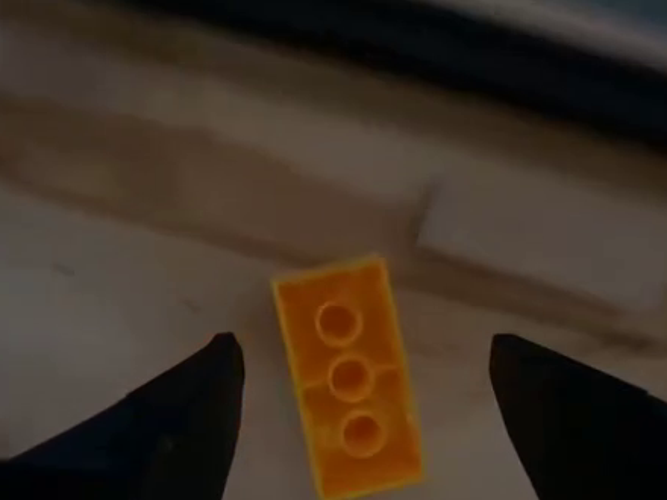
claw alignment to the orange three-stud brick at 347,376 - 0.4 centimeters left, 2.2 centimeters down
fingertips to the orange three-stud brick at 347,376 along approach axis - 2.6 centimeters
